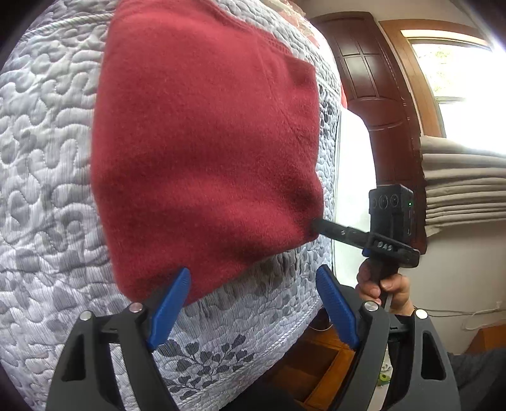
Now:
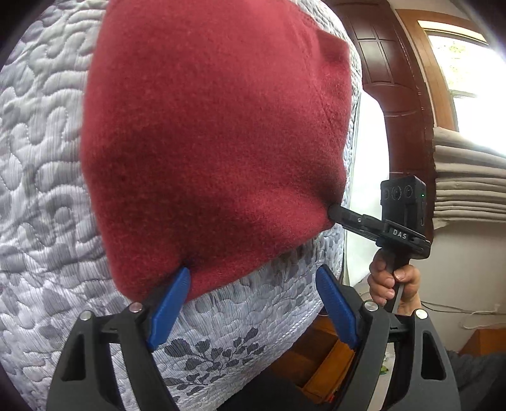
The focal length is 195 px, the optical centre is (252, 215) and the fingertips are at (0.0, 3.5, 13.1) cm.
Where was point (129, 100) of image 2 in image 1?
[125, 136]
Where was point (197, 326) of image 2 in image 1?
[187, 329]
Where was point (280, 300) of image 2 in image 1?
[265, 309]
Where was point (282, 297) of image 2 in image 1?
[267, 307]
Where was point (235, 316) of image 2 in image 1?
[221, 322]
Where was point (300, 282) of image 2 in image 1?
[285, 293]
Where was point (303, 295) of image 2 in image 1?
[290, 306]
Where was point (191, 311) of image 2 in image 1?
[180, 313]
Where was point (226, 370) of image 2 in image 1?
[217, 375]
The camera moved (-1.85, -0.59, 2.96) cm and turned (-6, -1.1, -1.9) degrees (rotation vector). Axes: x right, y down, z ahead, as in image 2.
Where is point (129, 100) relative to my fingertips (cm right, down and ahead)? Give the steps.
Match in image 1: (125, 136)
Lens distortion: too large to triangulate
Depth by eye ≈ 7.9 cm
Right of the camera ≈ -6.9 cm
Down from the camera ≈ -6.5 cm
From the fingertips = (right, down, depth) - fingertips = (-6.9, -6.5, 7.9) - (0.0, 3.5, 13.1) = (-6.9, -10.0, -5.2) cm
Between the fingers? no
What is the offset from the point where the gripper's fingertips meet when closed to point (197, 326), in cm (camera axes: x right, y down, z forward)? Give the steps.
Match in image 1: (187, 329)
Lens distortion: too large to triangulate
Depth by eye ≈ 16.4 cm
Right of the camera ≈ -5.4 cm
Down from the camera ≈ 10.9 cm
From the fingertips = (right, down, depth) - fingertips = (-5.4, 10.9, 16.4) - (0.0, 3.5, 13.1) = (-5.4, 7.4, 3.3) cm
Between the fingers? no
